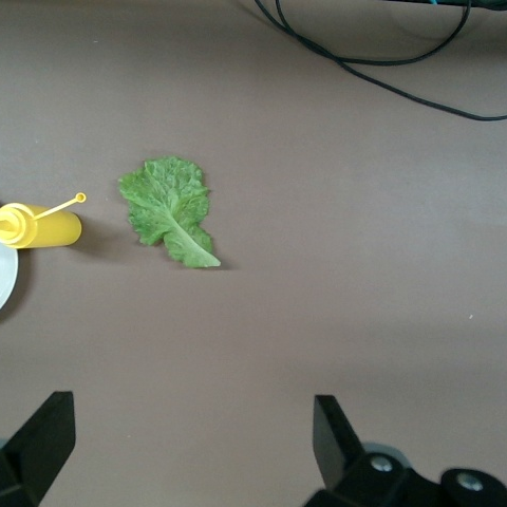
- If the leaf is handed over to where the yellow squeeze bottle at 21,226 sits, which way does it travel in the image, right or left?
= left
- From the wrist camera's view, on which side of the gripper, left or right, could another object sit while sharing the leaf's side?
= left
